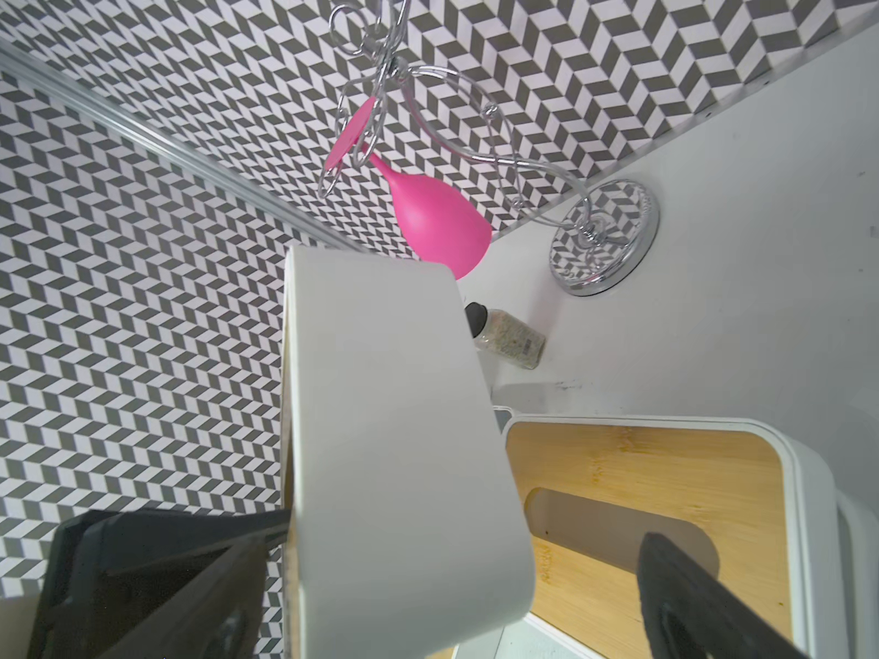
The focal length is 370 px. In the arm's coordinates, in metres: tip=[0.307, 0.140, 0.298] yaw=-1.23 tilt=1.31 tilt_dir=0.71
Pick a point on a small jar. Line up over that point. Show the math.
Small jar: pixel (502, 335)
Where the gripper would land: (445, 554)
Offset right in the image ≈ -0.148 m, after correcting for the viewing angle (in raw pixels, the point is right of the landing spot)
Offset up in the image ≈ 0.269 m
Image right, in the arm's axes = (cos(yaw), sin(yaw)) = (cos(-1.23), sin(-1.23)) = (0.334, -0.942)
Image up, in the arm's axes = (-sin(yaw), cos(yaw)) = (0.942, 0.334)
Move = offset right × image right + offset up × image up = -0.148 × (0.334, -0.942) + 0.269 × (0.942, 0.334) = (0.204, 0.229) m
Goal = tip + move = (0.307, 0.140) + (0.204, 0.229) = (0.511, 0.369) m
Distance to move = √(0.204² + 0.229²) = 0.307 m
Already lined up (within 0.02 m)? 0.307 ≥ 0.02, so no
